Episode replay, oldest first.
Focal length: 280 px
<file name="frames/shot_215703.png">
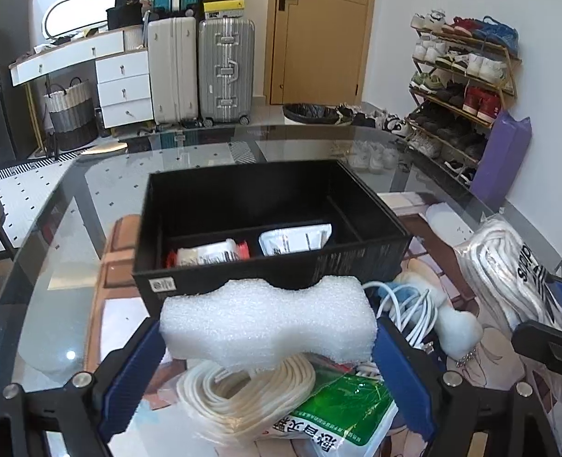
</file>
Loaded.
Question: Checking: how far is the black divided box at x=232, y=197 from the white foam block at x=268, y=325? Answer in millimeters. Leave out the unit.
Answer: 167

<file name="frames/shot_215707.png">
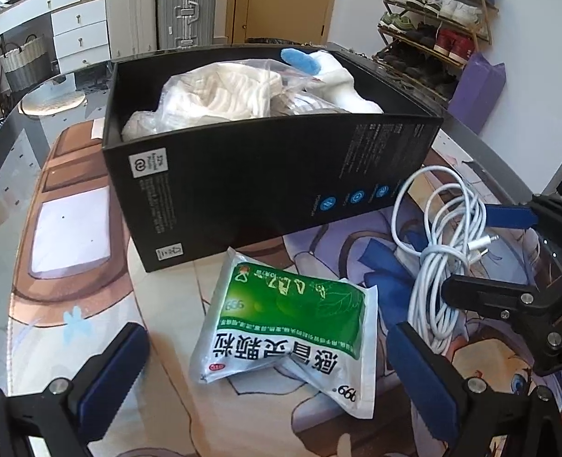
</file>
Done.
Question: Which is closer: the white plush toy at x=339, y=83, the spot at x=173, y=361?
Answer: spot at x=173, y=361

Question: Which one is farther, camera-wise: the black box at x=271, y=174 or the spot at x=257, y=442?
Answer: black box at x=271, y=174

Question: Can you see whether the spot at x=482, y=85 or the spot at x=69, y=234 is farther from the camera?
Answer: spot at x=482, y=85

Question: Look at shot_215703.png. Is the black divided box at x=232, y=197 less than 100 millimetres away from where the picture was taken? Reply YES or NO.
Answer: NO

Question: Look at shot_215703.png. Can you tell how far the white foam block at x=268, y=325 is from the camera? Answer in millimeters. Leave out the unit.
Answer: 107

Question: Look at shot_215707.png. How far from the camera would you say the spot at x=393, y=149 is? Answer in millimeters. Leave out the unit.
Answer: 145

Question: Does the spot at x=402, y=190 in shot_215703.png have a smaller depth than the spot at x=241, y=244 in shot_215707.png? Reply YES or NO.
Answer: NO

